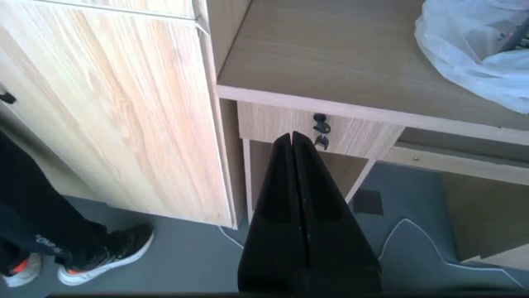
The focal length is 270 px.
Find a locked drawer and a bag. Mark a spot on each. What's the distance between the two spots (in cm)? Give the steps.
Locked drawer: pixel (359, 137), depth: about 46.1 cm
Bag: pixel (465, 28), depth: about 45.7 cm
Gap in the image plane: about 26.4 cm
Depth gap = 46.1 - 45.7 = 0.4 cm
Straight-line distance = sqrt(gap in the image plane^2 + depth gap^2) = sqrt(26.4^2 + 0.4^2) = 26.4 cm
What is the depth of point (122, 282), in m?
0.894
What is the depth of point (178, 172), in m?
0.621
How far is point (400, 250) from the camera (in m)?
0.960
